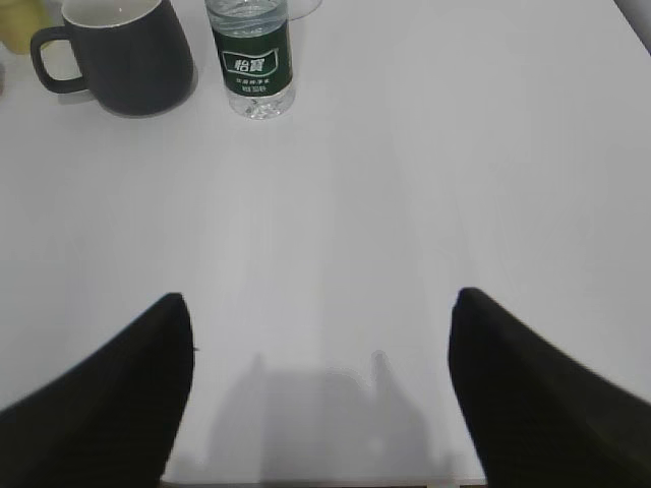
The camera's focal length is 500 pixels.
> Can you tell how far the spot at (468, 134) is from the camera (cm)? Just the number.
38.8
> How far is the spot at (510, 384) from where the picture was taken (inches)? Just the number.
3.5
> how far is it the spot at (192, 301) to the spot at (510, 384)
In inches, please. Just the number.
9.9
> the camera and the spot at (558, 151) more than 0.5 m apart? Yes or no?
no
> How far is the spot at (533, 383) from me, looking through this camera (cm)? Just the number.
8.1
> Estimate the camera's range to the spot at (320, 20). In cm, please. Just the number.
49.1
